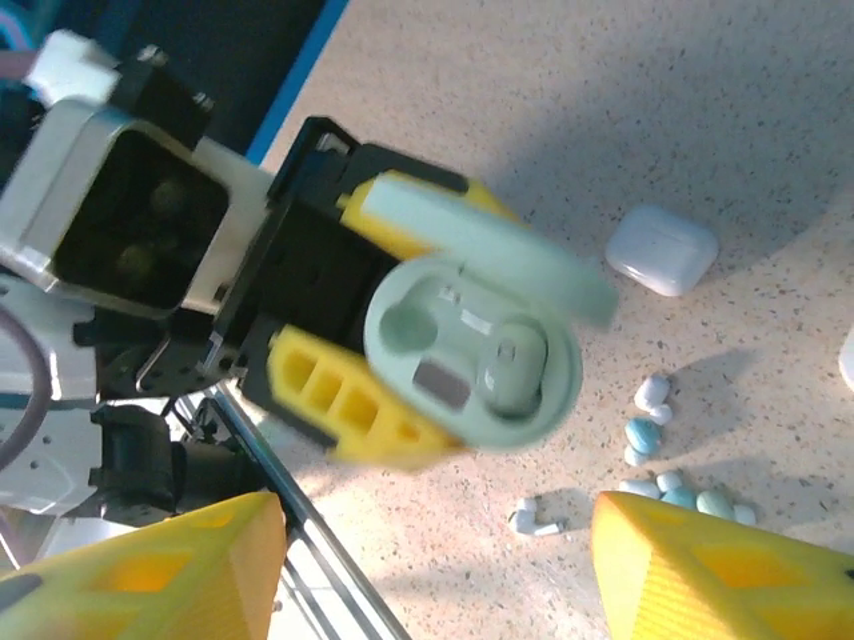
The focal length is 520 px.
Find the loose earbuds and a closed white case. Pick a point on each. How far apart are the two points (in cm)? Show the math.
Loose earbuds: at (643, 434), depth ≈ 28.8 cm
Closed white case: at (663, 248), depth ≈ 30.1 cm
Gap in the image plane ≈ 10.6 cm
Depth gap = 30.1 - 28.8 = 1.3 cm
Total distance = √(gap in the image plane² + depth gap²) = √(10.6² + 1.3²) = 10.7 cm
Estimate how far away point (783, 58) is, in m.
0.307
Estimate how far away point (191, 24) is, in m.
0.589
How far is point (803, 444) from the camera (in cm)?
25.5
